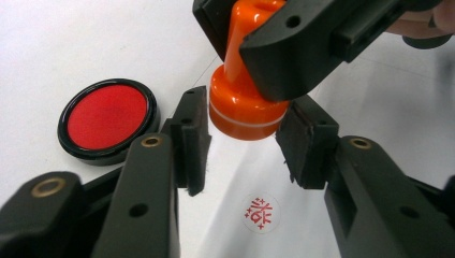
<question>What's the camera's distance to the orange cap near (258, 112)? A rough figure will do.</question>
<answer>8 centimeters</answer>
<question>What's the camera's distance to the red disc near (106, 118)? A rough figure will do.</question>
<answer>16 centimeters</answer>
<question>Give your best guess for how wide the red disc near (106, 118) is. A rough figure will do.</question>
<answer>6 centimeters</answer>
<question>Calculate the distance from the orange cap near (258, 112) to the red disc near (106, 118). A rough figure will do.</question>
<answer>13 centimeters</answer>
